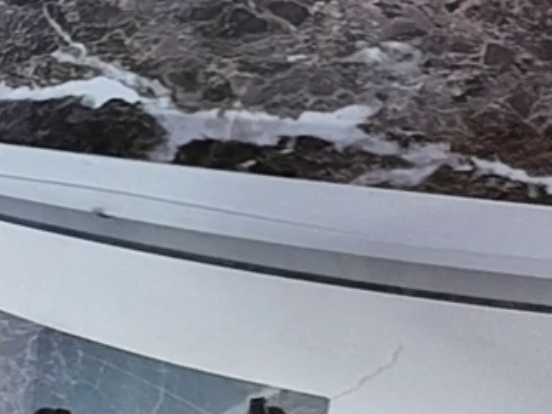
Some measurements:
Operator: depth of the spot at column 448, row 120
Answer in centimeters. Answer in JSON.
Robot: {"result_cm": 14.2}
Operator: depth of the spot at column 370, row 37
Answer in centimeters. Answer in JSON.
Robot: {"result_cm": 14.8}
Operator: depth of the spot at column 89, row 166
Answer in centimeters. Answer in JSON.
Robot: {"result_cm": 15.2}
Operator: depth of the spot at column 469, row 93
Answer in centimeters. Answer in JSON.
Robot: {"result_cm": 14.1}
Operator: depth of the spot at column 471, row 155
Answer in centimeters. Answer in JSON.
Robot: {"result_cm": 13.9}
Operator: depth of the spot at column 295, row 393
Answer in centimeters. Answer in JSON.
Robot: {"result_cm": 14.4}
